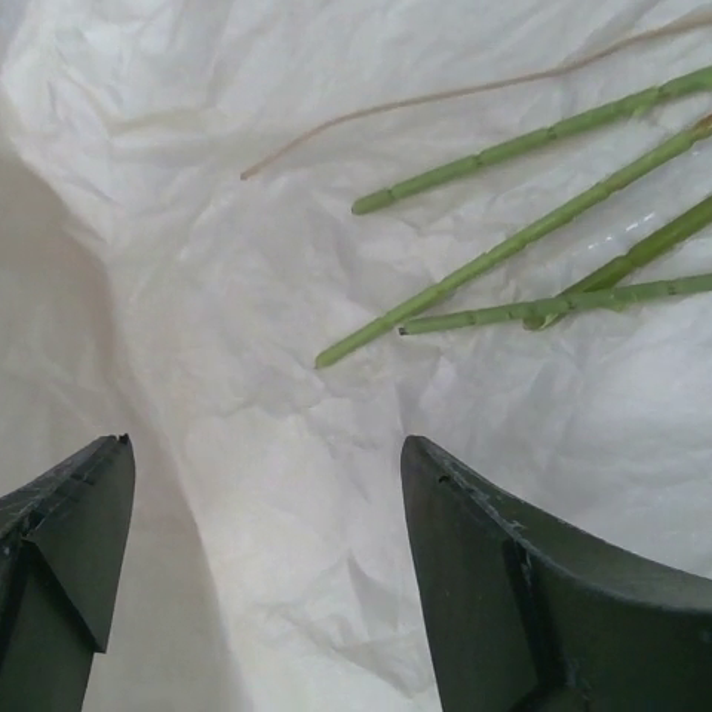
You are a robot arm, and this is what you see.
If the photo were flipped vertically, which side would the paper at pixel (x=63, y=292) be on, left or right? Left
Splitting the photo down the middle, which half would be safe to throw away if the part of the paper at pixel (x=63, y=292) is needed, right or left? Right
